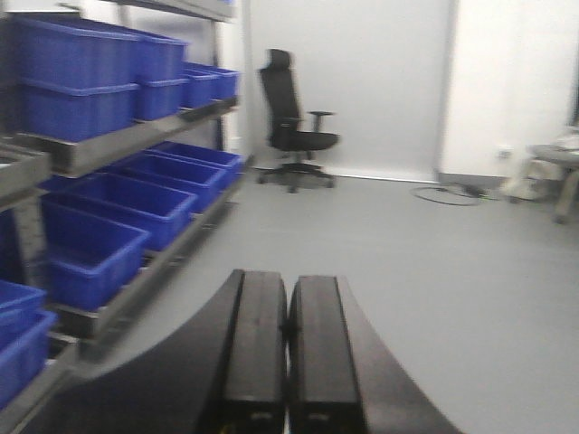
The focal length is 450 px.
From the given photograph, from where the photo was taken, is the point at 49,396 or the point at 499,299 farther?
the point at 499,299

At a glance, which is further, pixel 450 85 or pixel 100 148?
pixel 450 85

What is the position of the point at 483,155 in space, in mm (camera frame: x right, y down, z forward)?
(1570, -317, 3452)

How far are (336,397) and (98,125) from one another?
4.004 ft

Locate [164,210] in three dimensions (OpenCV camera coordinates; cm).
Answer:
(-54.4, 6.2, 211.7)

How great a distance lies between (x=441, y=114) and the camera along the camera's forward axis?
357.5cm

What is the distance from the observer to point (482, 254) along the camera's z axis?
245.1cm

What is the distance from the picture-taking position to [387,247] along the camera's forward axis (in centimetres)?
248.6

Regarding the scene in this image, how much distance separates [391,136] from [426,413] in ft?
12.510

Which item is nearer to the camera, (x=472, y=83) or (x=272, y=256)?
(x=272, y=256)

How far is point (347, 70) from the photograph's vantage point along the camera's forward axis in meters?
3.687

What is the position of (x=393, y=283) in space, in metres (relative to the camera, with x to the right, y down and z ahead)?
(0.535, 0.403, 2.086)

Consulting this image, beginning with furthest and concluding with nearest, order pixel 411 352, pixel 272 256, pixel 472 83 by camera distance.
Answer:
pixel 472 83, pixel 272 256, pixel 411 352

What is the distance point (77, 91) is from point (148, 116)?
50.8 cm

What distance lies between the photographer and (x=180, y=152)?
9.309 ft

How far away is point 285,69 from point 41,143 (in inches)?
101.75

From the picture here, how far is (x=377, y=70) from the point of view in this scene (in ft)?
11.859

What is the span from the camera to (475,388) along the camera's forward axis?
148.2 cm

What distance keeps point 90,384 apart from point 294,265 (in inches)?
85.60

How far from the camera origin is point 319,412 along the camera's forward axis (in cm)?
7.3

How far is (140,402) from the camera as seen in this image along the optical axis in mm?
66

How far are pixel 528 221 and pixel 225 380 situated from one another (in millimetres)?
3227

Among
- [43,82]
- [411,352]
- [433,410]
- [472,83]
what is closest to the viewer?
[433,410]
